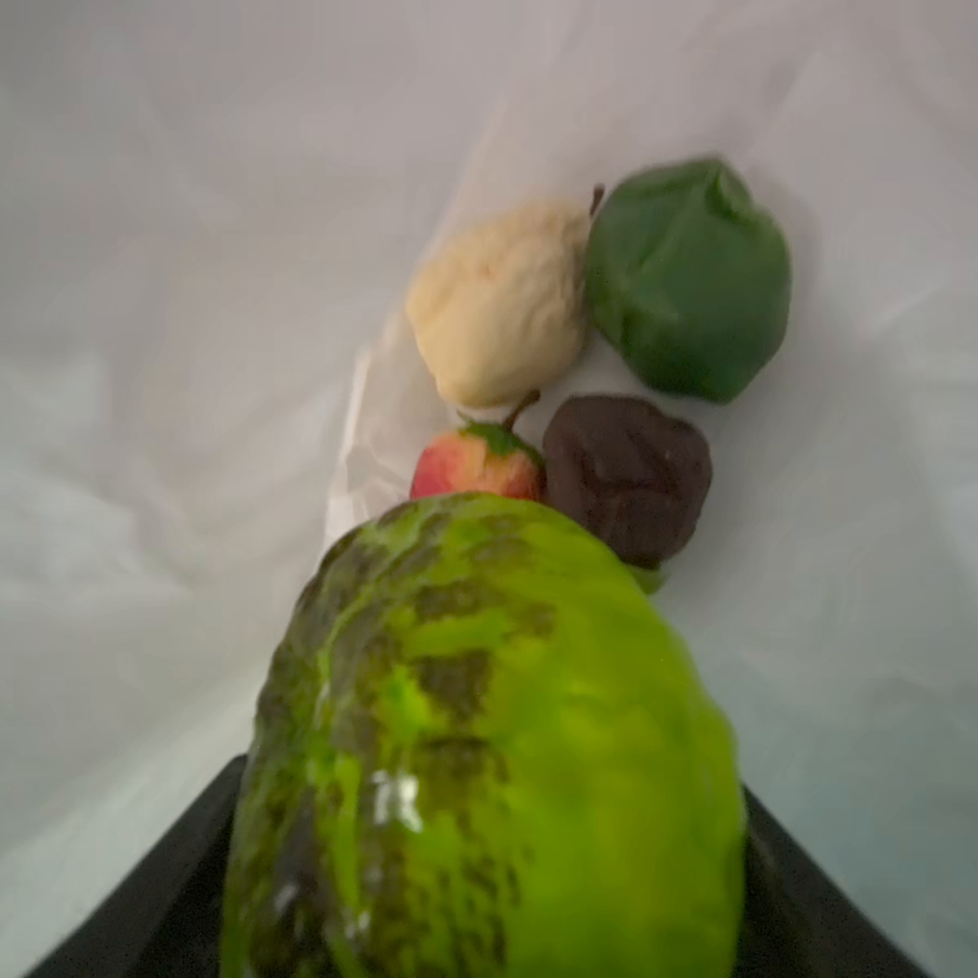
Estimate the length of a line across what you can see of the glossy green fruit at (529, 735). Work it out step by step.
Actual size ≈ 7.0 cm
Endpoints: (253, 735), (733, 735)
Apparent size = 733 − 253 = 480 px
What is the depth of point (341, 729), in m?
0.068
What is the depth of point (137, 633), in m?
0.263
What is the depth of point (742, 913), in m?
0.075
